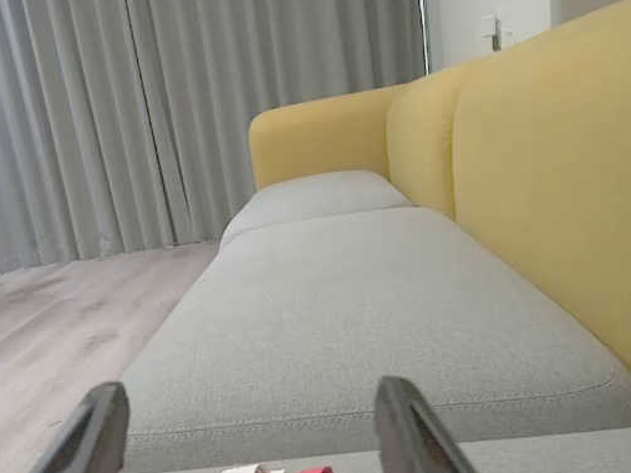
[INFO] distance camera to the point at (223, 217): 3.74 meters.
[INFO] the point at (35, 5) distance from viewpoint: 3.56 meters.
[INFO] true distance the point at (288, 240) to the point at (39, 329): 1.46 meters.
[INFO] closer to camera (the point at (288, 240) vs the point at (237, 158)): The point at (288, 240).
[INFO] the point at (39, 329) depth: 2.27 meters.
[INFO] the point at (539, 26) depth value: 1.82 meters.
[INFO] the point at (371, 66) depth: 3.65 meters.
[INFO] est. distance the point at (371, 66) to the point at (539, 26): 1.88 meters.
